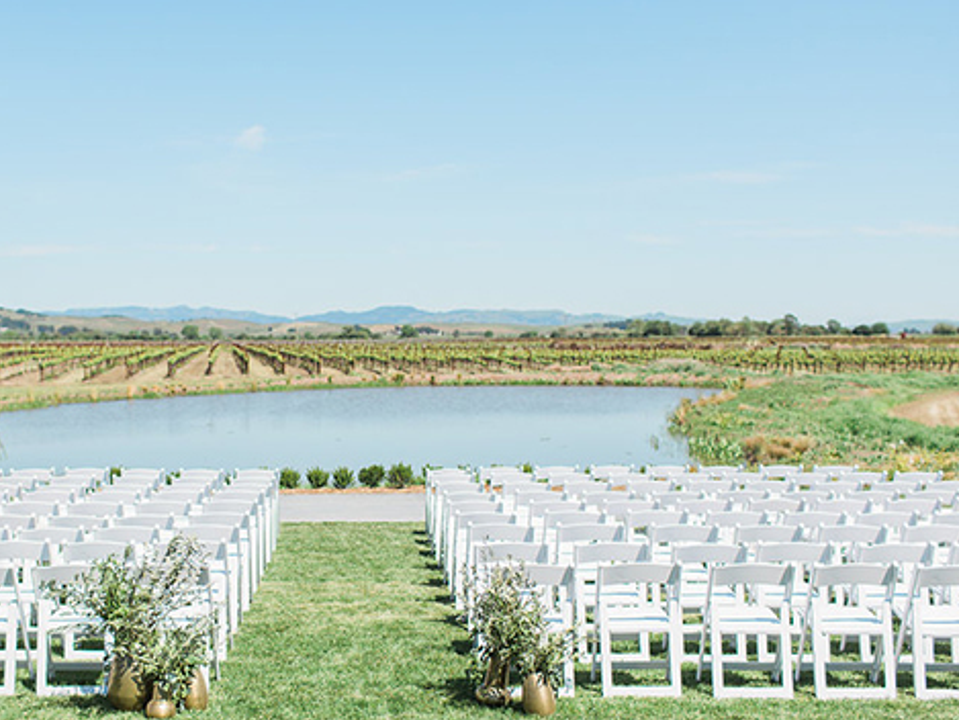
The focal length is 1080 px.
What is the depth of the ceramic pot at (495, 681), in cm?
719.5
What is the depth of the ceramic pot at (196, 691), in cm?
716.4
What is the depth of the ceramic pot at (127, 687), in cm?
716.4
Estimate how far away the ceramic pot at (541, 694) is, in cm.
702.7
